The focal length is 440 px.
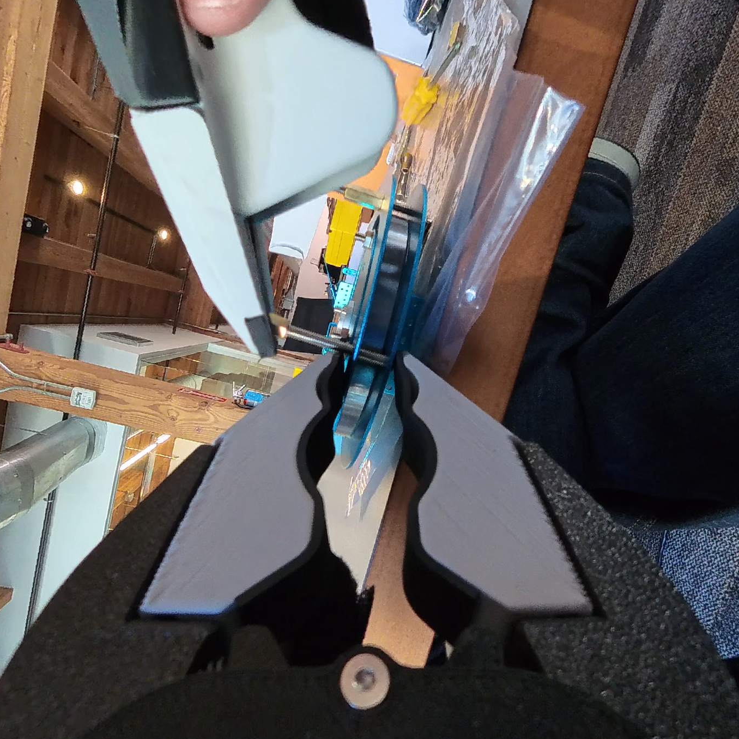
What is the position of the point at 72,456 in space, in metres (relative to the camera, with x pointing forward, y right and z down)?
(3.568, -2.414, 0.732)

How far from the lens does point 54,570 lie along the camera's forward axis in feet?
14.162

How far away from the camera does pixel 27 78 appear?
2.651 meters

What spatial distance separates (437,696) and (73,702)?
0.144 ft

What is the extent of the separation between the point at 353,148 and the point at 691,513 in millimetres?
338

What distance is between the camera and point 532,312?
0.147 metres

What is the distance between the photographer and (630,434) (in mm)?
281

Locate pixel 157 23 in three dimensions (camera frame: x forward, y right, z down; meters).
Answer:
(0.088, -0.040, -0.065)

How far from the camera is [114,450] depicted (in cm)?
428.1

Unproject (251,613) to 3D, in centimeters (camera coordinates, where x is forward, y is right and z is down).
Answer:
(6.2, -1.7, 3.6)

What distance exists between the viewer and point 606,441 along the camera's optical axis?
0.299 meters

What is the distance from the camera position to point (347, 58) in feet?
0.344

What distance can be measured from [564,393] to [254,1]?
0.295 meters

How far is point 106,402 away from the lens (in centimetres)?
273.3

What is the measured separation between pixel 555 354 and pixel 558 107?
9.40 inches

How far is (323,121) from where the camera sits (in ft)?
0.357

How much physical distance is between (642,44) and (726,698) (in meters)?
2.060
